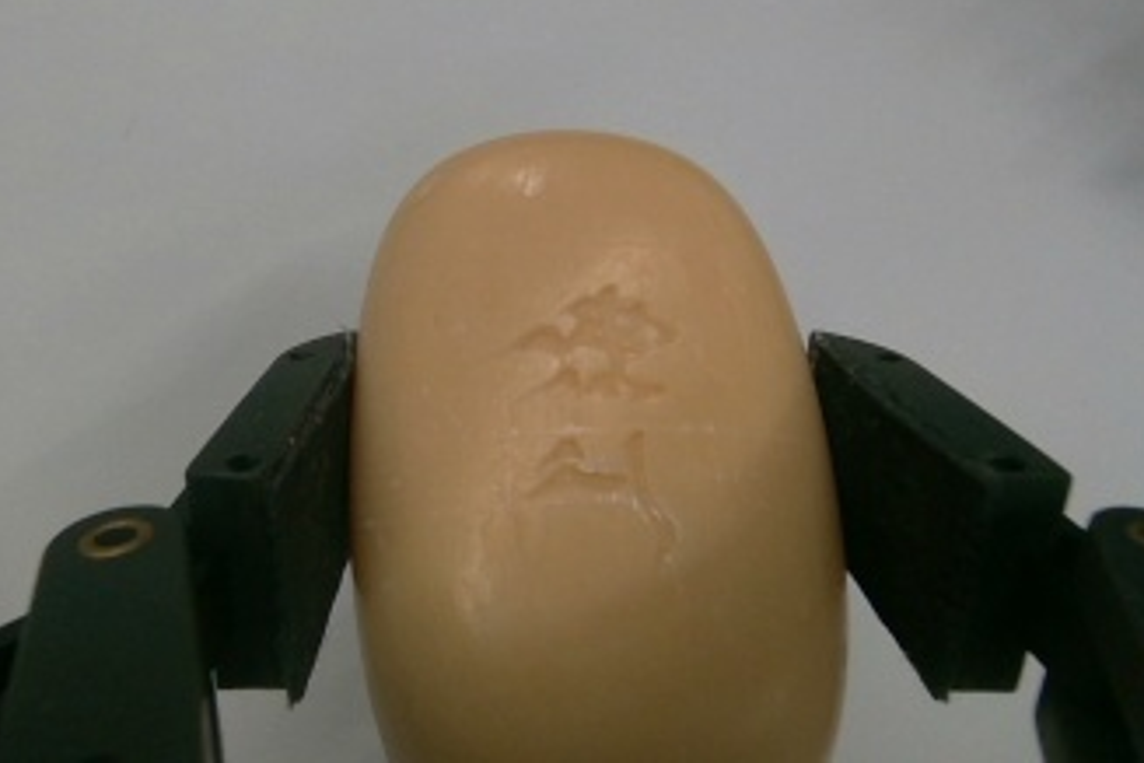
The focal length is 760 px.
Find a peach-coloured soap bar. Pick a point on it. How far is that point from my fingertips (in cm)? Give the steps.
Where the fingertips would meet: at (568, 393), depth ~ 11.4 cm
Peach-coloured soap bar: at (599, 558), depth ~ 7.3 cm
Ahead = object depth - fingertip depth = 7.3 - 11.4 = -4.1 cm
Right of the fingertips ~ 0.0 cm
Down from the fingertips ~ 1.3 cm
Straight-line distance = sqrt(ahead**2 + right**2 + down**2) = sqrt((-4.1)**2 + 0.0**2 + 1.3**2) = 4.3 cm
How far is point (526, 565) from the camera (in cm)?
7.3
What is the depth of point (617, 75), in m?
0.226
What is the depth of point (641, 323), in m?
0.083
